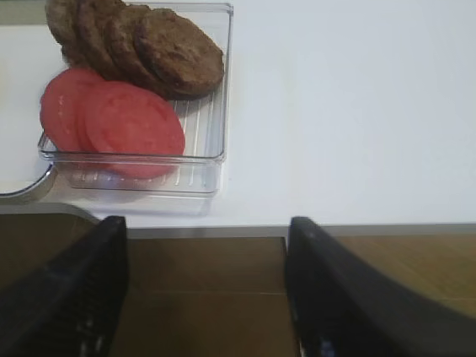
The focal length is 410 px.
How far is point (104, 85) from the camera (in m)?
0.33
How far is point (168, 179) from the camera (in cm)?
33.1
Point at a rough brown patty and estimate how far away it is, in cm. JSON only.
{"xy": [173, 47], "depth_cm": 37.0}
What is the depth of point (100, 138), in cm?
29.6
